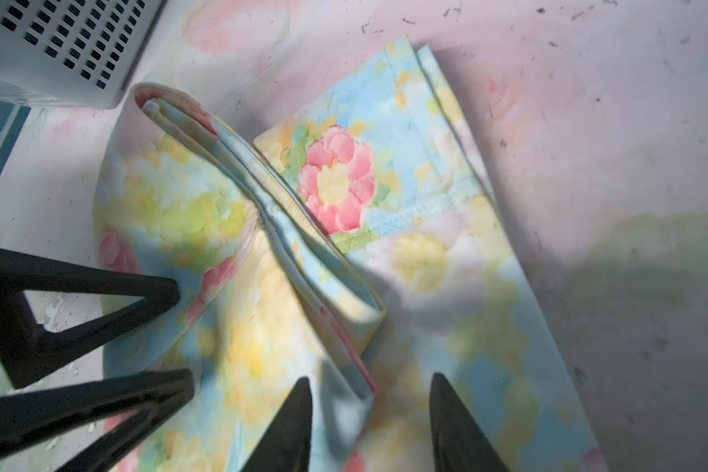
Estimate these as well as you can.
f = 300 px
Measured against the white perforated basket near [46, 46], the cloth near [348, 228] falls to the right in the image.
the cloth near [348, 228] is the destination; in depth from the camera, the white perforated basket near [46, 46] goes closer
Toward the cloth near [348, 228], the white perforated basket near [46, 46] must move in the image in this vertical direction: down.
